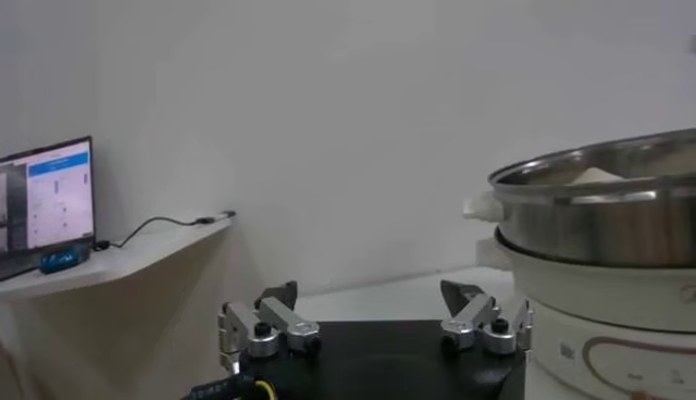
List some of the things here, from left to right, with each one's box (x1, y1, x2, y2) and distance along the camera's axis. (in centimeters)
laptop: [0, 137, 96, 280], 80.0 cm
black cable: [94, 211, 236, 251], 69.9 cm
white electric cooker: [464, 129, 696, 400], 29.4 cm
stainless steel steamer pot: [489, 128, 696, 268], 27.1 cm

